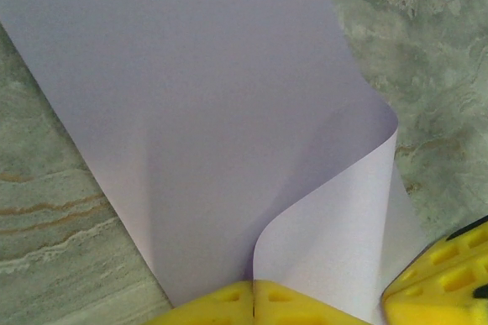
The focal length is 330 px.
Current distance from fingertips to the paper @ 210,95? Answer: I estimate 59 mm.
